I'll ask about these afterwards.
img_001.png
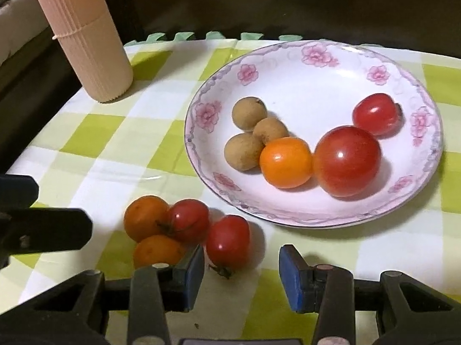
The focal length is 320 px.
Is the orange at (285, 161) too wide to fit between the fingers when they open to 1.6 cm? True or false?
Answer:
true
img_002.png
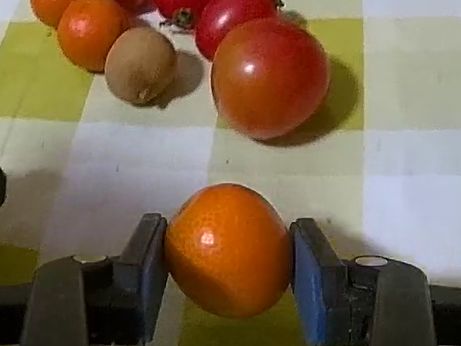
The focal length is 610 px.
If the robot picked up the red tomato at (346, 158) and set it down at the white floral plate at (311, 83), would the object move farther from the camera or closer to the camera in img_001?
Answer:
farther
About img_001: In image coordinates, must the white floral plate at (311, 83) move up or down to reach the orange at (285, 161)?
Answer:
down
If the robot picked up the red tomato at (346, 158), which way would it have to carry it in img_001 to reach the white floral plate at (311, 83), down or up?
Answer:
up
